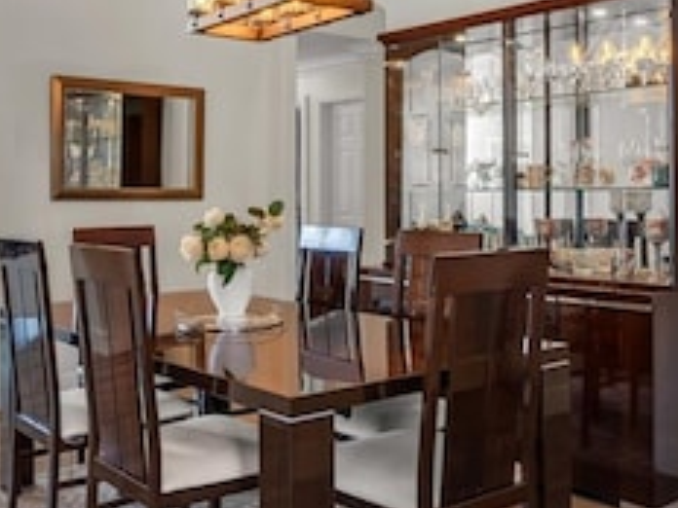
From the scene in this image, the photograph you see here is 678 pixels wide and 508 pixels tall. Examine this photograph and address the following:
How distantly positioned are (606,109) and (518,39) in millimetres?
544

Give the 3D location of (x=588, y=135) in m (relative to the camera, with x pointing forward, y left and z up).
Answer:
(3.91, -1.08, 0.52)

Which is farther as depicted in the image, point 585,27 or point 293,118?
point 293,118

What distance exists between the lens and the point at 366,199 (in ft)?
16.8

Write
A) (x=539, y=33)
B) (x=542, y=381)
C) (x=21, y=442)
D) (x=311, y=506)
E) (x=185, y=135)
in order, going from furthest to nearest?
(x=185, y=135) → (x=539, y=33) → (x=21, y=442) → (x=542, y=381) → (x=311, y=506)

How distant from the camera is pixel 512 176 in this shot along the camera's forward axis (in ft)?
13.7

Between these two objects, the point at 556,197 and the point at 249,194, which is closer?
the point at 556,197

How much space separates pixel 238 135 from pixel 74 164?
3.75 feet

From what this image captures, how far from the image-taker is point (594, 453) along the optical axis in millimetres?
3653

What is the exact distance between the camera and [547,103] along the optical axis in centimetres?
403

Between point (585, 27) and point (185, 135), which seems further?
point (185, 135)

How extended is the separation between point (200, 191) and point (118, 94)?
0.80 metres

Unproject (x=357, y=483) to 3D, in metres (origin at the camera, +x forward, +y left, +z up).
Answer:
(2.47, -0.05, -0.60)

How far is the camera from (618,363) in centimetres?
353

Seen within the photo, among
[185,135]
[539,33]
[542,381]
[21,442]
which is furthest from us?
[185,135]

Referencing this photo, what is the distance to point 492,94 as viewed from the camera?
4251 mm

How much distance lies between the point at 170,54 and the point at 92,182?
0.96 m

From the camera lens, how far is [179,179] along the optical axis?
563 cm

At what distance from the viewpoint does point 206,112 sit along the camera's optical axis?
573 cm

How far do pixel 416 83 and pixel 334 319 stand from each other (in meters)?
1.77

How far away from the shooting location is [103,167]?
17.5 ft

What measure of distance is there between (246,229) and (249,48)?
314 centimetres

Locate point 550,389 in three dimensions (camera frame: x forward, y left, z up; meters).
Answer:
(2.72, -0.62, -0.39)
